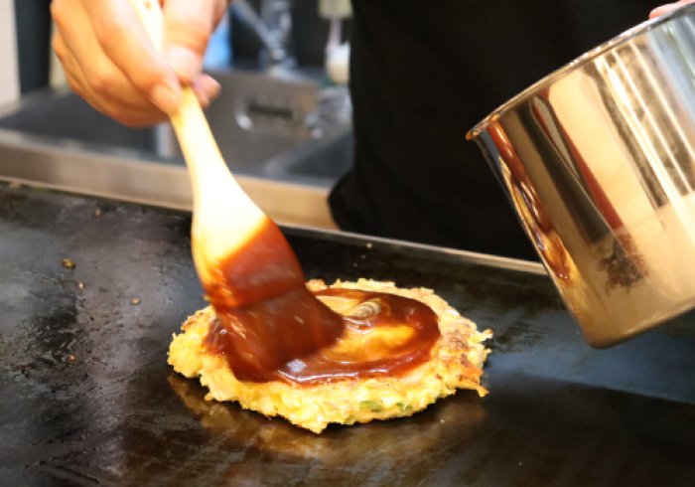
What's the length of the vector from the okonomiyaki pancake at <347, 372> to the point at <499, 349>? 0.108 m
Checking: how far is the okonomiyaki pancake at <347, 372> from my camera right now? 0.828 m
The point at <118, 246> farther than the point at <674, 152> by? 0.272 m
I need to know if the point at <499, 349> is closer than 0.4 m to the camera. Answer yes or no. no
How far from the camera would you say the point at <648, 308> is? 0.743 m
